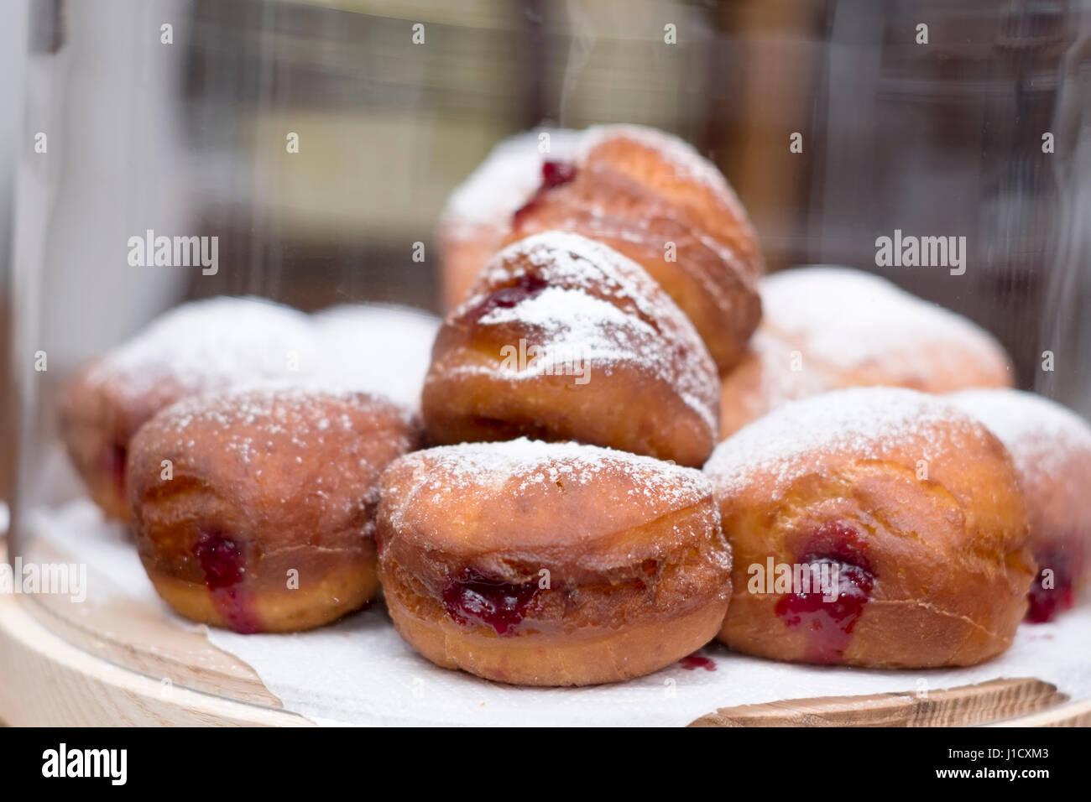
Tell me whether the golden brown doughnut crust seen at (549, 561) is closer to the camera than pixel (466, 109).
yes

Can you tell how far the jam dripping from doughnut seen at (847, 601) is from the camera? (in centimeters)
39.4 centimeters

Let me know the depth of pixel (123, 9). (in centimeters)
46.6 centimeters

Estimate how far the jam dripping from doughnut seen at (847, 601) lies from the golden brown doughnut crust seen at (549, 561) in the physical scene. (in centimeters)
8.1 centimeters

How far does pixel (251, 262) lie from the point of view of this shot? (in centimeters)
45.2 centimeters

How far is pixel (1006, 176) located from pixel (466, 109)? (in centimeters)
17.6 centimeters

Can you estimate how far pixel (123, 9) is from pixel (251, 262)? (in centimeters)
9.0 centimeters

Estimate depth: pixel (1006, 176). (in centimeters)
46.5 centimeters

